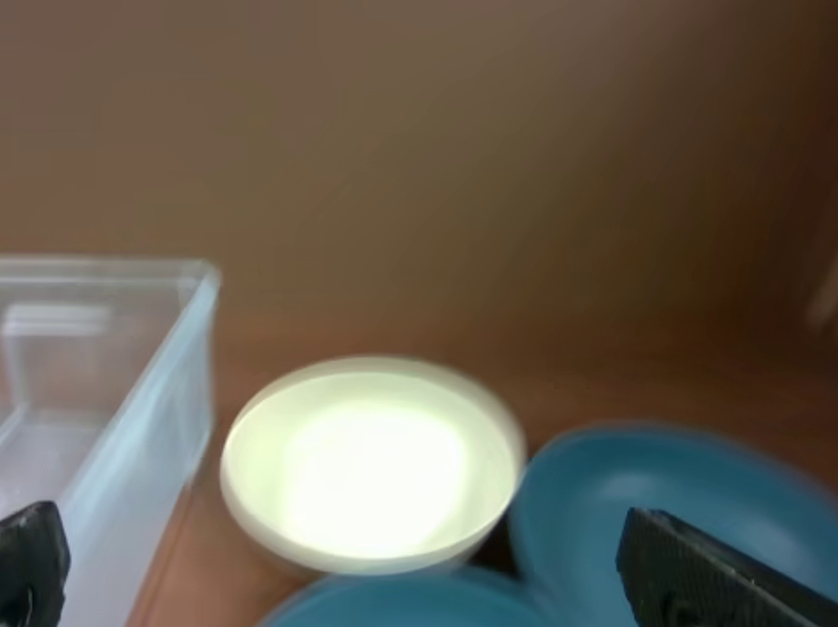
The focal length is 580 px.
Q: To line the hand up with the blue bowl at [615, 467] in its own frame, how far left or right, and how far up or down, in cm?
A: right 18.5 cm / down 20.0 cm
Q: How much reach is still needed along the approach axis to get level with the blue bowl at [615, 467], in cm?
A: 26.6 cm
